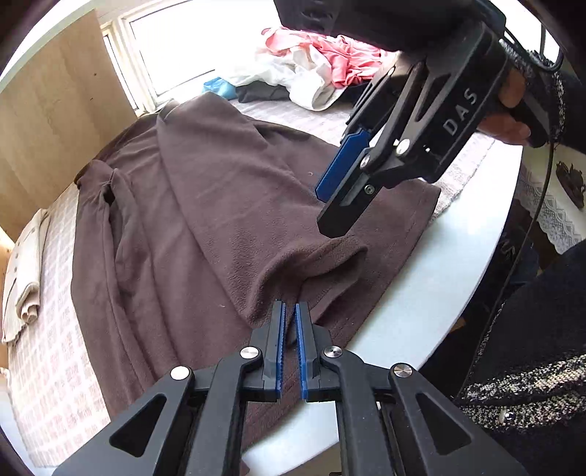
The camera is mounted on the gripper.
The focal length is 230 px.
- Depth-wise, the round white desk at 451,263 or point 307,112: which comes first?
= round white desk at 451,263
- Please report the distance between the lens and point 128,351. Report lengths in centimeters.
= 13.2
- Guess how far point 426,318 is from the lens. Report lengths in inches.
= 5.3
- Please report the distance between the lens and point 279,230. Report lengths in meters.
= 0.176
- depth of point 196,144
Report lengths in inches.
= 9.6
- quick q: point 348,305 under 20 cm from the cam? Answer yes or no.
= yes
